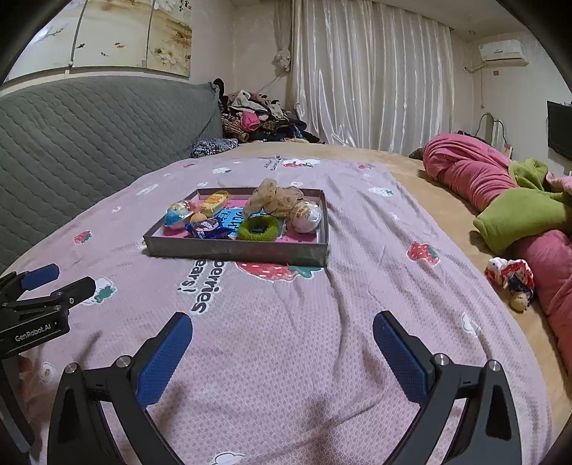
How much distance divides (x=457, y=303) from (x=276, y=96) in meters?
2.82

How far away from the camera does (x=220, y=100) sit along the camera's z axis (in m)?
1.55

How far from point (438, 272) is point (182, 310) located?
1.120ft

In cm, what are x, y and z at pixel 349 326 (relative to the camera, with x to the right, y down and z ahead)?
(6.4, 7.4, 19.9)

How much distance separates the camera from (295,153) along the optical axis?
1.09 m

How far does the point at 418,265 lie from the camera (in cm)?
27.6

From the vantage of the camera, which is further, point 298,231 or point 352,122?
point 352,122

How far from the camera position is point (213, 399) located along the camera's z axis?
0.13m

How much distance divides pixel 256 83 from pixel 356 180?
2.47 m

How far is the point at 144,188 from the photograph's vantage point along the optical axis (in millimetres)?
609

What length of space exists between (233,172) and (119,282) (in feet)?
1.79

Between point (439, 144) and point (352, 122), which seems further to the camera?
point (352, 122)

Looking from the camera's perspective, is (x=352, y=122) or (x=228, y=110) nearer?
(x=228, y=110)

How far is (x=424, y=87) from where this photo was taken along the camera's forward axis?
1778 millimetres

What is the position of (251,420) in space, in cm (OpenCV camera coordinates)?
(-2.4, 12.4, 12.3)

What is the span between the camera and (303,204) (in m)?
0.35

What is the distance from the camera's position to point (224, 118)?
1652mm

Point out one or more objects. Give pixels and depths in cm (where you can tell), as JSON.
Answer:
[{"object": "shallow grey tray", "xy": [236, 251], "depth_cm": 31.1}, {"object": "beige scrunchie", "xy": [275, 199], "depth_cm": 33.3}, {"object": "small doll", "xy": [511, 282]}, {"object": "blue snack packet", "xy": [207, 227], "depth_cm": 34.2}, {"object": "lilac strawberry-print sheet", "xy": [358, 303], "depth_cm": 22.6}, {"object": "yellow wrapped sweet", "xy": [215, 201], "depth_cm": 44.3}]
